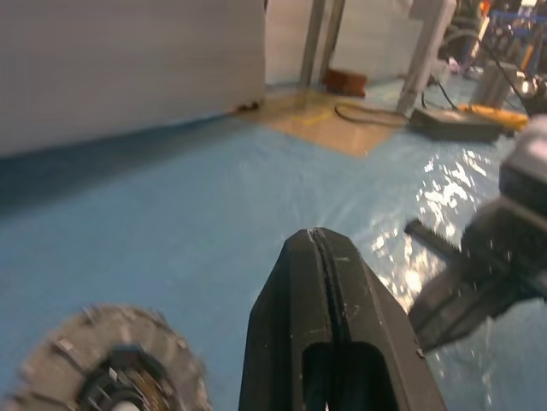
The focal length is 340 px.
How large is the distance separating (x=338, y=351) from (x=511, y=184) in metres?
0.160

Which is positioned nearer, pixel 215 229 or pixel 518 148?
pixel 518 148

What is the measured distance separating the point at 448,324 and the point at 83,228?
0.328 metres

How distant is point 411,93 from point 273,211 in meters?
0.740

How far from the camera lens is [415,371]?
0.194ft

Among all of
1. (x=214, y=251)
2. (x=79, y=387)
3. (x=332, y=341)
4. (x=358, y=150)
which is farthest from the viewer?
(x=358, y=150)

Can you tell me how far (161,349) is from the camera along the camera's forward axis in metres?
0.147

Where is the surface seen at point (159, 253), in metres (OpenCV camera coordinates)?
(-0.109, 0.045, 0.319)

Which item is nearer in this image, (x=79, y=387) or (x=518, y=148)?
(x=79, y=387)

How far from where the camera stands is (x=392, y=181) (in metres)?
0.534

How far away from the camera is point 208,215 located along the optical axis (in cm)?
38.6

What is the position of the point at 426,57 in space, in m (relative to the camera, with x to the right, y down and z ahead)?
(0.401, -0.394, 0.895)

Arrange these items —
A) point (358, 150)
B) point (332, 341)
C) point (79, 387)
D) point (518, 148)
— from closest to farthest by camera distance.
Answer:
point (332, 341)
point (79, 387)
point (518, 148)
point (358, 150)

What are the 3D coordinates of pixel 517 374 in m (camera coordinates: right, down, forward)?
(0.179, 0.125, 0.248)

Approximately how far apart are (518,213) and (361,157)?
444 mm

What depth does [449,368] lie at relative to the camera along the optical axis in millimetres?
246

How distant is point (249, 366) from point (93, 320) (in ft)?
0.310

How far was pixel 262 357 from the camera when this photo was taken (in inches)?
2.46

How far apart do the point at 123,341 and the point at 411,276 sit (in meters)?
0.280

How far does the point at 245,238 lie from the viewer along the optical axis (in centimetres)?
35.6

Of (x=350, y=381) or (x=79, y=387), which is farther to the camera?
(x=79, y=387)

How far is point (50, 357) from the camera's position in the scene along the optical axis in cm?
11.6

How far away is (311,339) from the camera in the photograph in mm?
62
